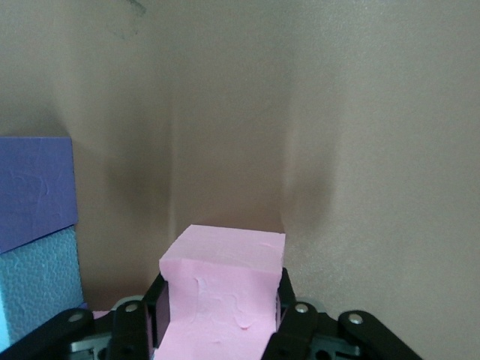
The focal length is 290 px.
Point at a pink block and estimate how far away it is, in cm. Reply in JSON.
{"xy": [222, 273], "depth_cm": 13.5}
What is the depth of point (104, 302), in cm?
21.1
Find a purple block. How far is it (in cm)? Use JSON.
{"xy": [37, 180], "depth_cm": 17.1}
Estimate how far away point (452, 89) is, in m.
0.162
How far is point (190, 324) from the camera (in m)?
0.141
